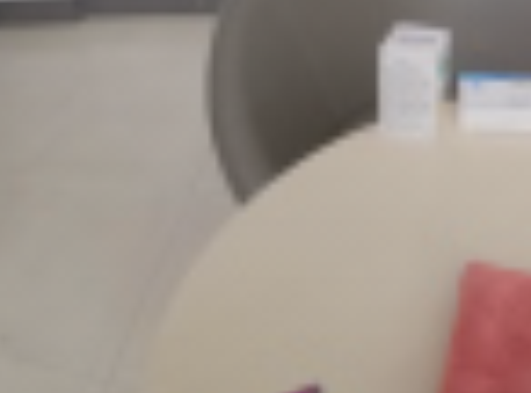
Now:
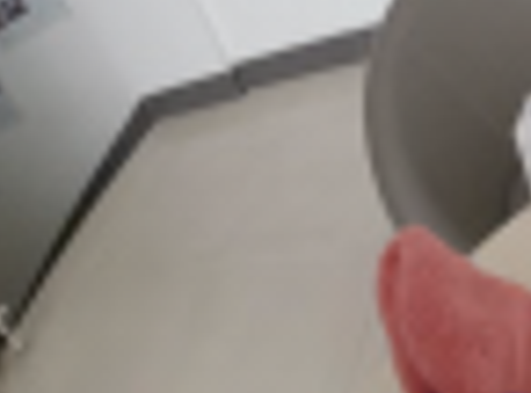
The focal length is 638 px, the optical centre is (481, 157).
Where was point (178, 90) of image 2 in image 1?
[20, 2]
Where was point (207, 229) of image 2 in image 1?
[18, 143]
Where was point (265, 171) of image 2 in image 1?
[84, 98]
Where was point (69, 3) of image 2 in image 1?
out of view
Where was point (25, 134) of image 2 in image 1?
out of view
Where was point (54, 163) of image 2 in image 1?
out of view
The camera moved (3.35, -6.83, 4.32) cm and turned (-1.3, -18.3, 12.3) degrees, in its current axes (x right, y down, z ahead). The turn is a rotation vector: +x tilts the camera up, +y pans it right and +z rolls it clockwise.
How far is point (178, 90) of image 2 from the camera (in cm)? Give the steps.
In image 1: (20, 2)
Lens distortion: too large to triangulate
Estimated depth ≈ 273.5 cm
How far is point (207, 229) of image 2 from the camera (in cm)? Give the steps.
In image 1: (18, 143)
Lens distortion: too large to triangulate
Estimated depth ≈ 195.7 cm
